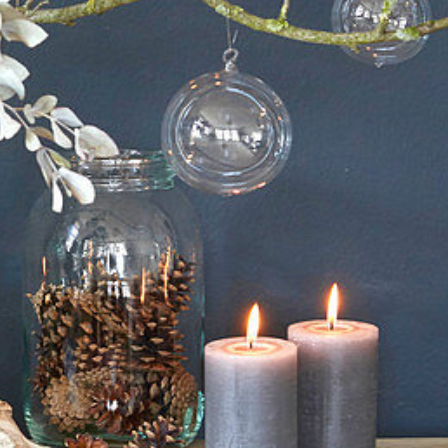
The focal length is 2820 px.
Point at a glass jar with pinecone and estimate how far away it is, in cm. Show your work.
Position in the image: (117, 311)
Edges: (113, 445), (122, 155)
Span in the image = √((122 - 113)² + (445 - 155)²) = 290 px
True span ≈ 24.6 cm
Depth = focal length · true span / span in the image = 2820 · 24.6 / 290 = 239.2 cm
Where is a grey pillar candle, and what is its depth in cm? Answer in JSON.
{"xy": [337, 393], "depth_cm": 235.0}
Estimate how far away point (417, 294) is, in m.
2.510
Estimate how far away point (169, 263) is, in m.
2.384
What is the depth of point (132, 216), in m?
2.393
